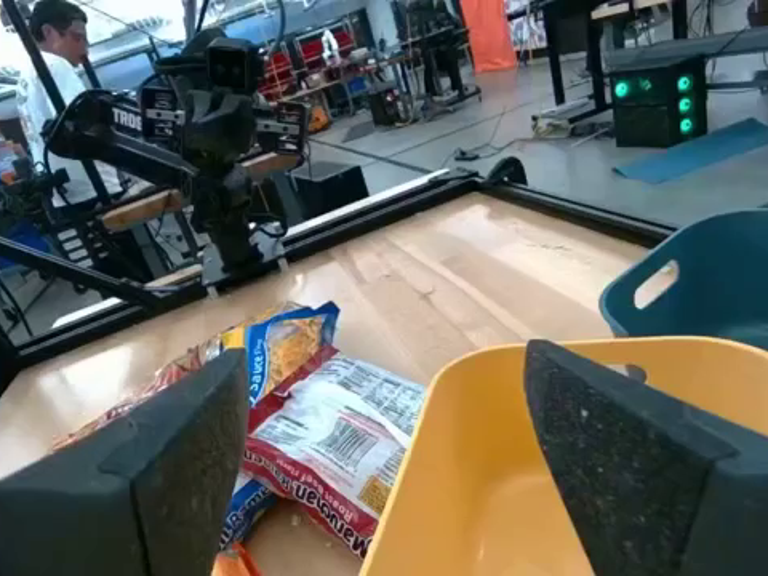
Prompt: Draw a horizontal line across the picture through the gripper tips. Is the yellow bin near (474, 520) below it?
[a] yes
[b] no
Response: a

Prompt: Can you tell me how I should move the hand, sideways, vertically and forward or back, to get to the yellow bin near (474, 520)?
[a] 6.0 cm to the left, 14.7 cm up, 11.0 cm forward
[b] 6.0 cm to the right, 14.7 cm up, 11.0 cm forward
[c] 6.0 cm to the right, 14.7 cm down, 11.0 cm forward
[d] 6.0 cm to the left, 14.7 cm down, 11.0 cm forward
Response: c

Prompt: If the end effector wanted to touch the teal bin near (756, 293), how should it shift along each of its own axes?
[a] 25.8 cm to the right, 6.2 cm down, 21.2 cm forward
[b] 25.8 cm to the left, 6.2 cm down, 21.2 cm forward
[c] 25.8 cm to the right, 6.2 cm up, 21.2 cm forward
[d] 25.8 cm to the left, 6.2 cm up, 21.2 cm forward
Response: a

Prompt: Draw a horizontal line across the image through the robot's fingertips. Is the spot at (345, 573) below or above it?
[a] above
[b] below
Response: b

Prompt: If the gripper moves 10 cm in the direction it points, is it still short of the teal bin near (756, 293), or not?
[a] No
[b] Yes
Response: b

